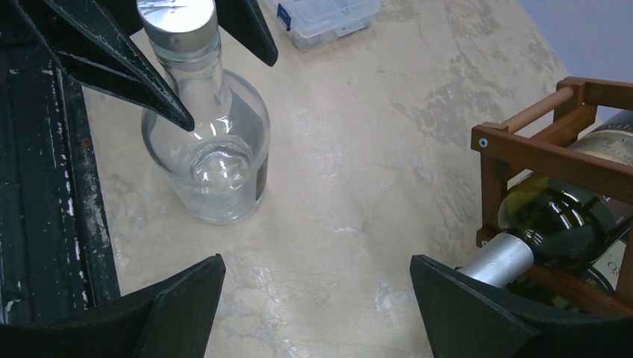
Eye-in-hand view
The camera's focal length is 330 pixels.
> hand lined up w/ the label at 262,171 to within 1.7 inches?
no
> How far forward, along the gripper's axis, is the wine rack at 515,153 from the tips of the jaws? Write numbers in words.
four inches
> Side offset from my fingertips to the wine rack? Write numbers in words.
right by six inches
